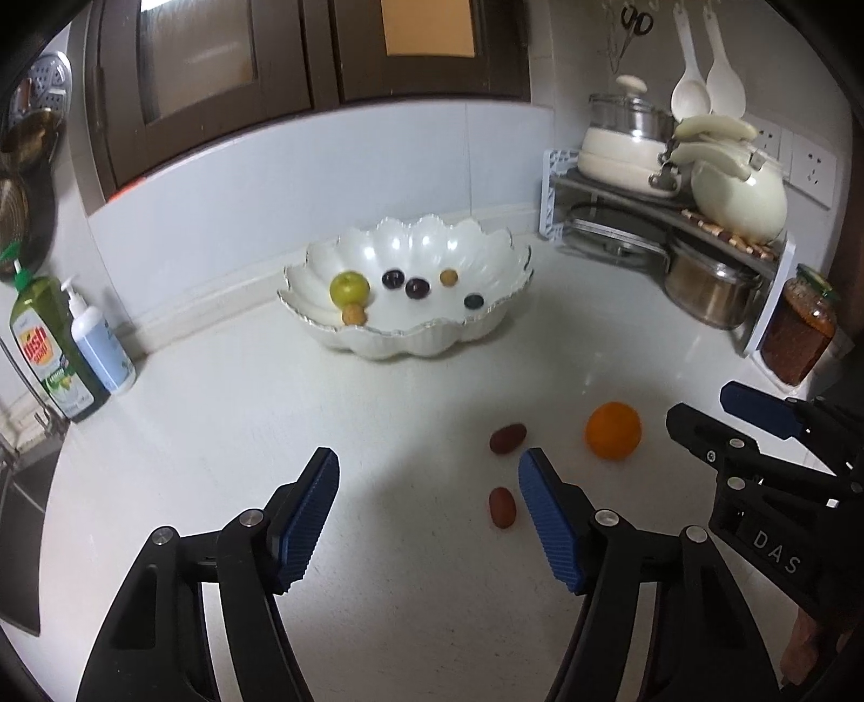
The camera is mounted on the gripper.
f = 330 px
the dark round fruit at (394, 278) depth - 40.9 centimeters
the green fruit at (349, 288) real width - 4.7 centimeters
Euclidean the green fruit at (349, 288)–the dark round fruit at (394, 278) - 7.0 centimeters
